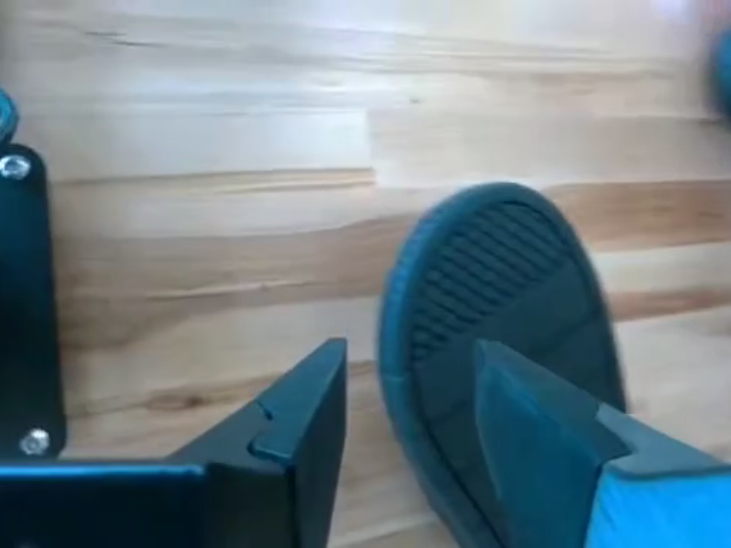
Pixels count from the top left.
Q1. How much distance separates the camera from the spot at pixel [364, 180]?
A1. 26 centimetres

Q2. How much distance separates the camera from the spot at pixel [366, 218]?
A2. 26 centimetres

Q3. How much distance separates the camera from the spot at pixel [31, 267]?
A3. 19 centimetres

Q4. How much distance separates the camera from the spot at pixel [322, 128]?
A4. 26 centimetres

Q5. How much distance separates the camera from the spot at pixel [404, 379]?
A5. 17 centimetres

Q6. How much distance separates the camera from the spot at pixel [708, 116]?
A6. 34 centimetres

